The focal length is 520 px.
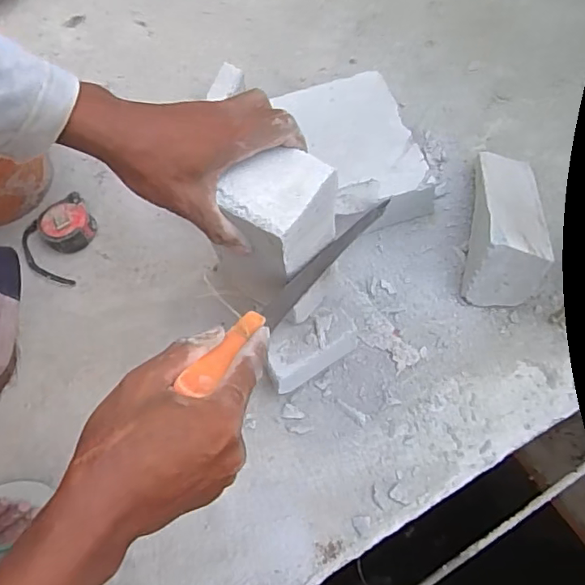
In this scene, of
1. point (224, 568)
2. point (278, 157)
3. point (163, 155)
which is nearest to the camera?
point (163, 155)

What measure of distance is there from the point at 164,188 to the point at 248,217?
0.064m

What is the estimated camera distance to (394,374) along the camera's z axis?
60.8 centimetres

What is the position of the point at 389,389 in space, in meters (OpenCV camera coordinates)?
(0.112, 0.112, 0.601)

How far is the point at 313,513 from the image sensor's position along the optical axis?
1.809 feet

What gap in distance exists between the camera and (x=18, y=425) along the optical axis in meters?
0.614

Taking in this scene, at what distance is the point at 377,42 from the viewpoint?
827 millimetres

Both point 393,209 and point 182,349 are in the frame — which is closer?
point 182,349

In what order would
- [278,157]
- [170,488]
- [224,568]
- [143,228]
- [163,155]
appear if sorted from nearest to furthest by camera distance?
[170,488]
[163,155]
[278,157]
[224,568]
[143,228]

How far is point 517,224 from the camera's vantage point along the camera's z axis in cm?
59.0

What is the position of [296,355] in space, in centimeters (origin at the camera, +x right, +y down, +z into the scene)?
(0.5, 6.6, 54.4)

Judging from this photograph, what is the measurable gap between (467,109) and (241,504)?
63.4 cm

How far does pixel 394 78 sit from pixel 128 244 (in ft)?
1.549

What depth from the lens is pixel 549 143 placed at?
74.3cm

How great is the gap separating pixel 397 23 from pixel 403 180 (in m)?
0.372

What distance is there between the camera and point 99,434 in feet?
0.925

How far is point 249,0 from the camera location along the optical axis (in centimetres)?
88.2

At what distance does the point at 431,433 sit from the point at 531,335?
0.566 ft

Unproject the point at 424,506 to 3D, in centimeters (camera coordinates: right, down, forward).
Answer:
(14.0, 22.6, 54.7)

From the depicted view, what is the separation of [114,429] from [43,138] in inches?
7.80

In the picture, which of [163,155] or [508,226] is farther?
[508,226]

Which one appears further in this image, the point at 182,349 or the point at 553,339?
the point at 553,339

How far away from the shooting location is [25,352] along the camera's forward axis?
0.642 meters
